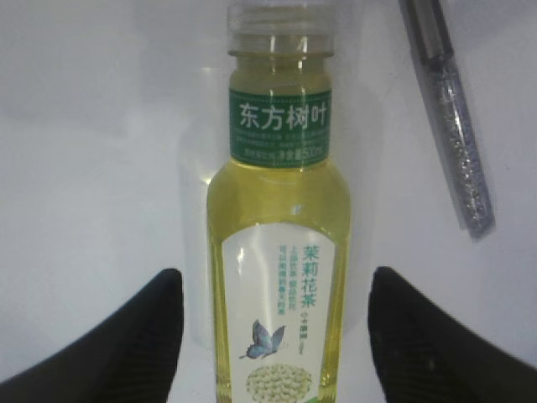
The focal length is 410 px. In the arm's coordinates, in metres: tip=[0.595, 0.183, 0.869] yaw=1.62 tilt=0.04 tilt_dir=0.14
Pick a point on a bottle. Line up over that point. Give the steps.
Bottle: at (278, 203)
Going straight down, the gripper lands at: (275, 232)
Offset right in the image ≈ 0.001 m
Offset up in the image ≈ 0.010 m
Image right, in the arm's axes = (cos(yaw), sin(yaw)) = (cos(1.62), sin(1.62)) = (-0.049, 0.999)
Image up, in the arm's axes = (-sin(yaw), cos(yaw)) = (-0.999, -0.049)
Move = offset right × image right + offset up × image up = 0.001 × (-0.049, 0.999) + 0.010 × (-0.999, -0.049) = (-0.010, 0.001) m
Goal = tip + move = (0.595, 0.183) + (-0.010, 0.001) = (0.585, 0.184) m
Distance to move = √((-0.010)² + 0.001²) = 0.010 m
Lined up before moving (within 0.02 m)? 0.010 < 0.02, so yes
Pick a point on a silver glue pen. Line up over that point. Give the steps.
Silver glue pen: at (437, 70)
Going straight down, the gripper lands at: (275, 232)
Offset right in the image ≈ 0.072 m
Offset up in the image ≈ 0.052 m
Image right, in the arm's axes = (cos(yaw), sin(yaw)) = (cos(1.62), sin(1.62)) = (-0.049, 0.999)
Image up, in the arm's axes = (-sin(yaw), cos(yaw)) = (-0.999, -0.049)
Move = offset right × image right + offset up × image up = 0.072 × (-0.049, 0.999) + 0.052 × (-0.999, -0.049) = (-0.055, 0.069) m
Goal = tip + move = (0.595, 0.183) + (-0.055, 0.069) = (0.540, 0.252) m
Distance to move = √((-0.055)² + 0.069²) = 0.088 m
Lined up before moving (within 0.02 m)? 0.088 ≥ 0.02, so no
